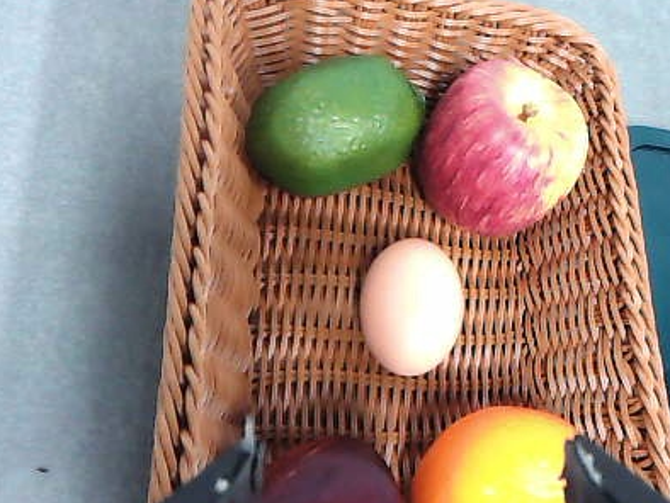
What's the grasp width for the egg at 410,293? Give it in centimetres. Digits only.
Answer:
4.2
Does the green fruit at 335,124 stretch wider than 7 centimeters? Return a boolean.
Answer:
False
What is the real-world size of the green fruit at 335,124 at its longest? Give it in centimetres. Digits only.
Answer:
7.5
Judging from the image, how far is the egg at 410,293 from the green fruit at 335,124? Give it in centimetres. Digits only.
Answer:
7.4
How far does the camera sit from the egg at 410,293? Give it in centimetres. Digits only.
Answer:
31.3
